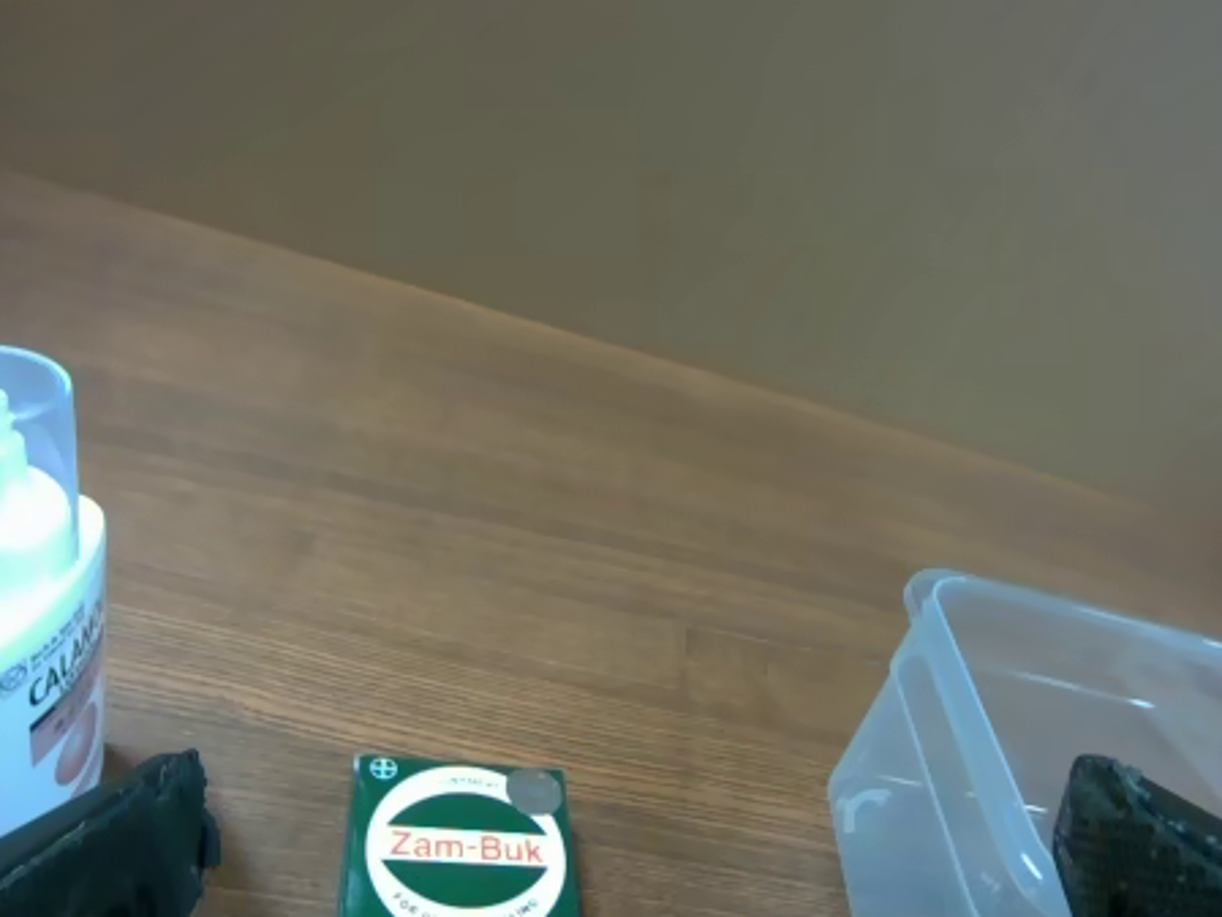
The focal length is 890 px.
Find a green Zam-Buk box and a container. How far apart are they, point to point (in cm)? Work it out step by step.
Green Zam-Buk box: at (458, 869), depth ≈ 23.8 cm
Container: at (1038, 678), depth ≈ 31.8 cm
Gap across the image ≈ 19.6 cm
Depth gap = 31.8 − 23.8 = 8.0 cm
Distance = √(gap across the image² + depth gap²) = √(19.6² + 8.0²) = 21.2 cm
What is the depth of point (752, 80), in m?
0.52
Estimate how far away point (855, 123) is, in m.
0.54
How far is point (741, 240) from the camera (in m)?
0.58
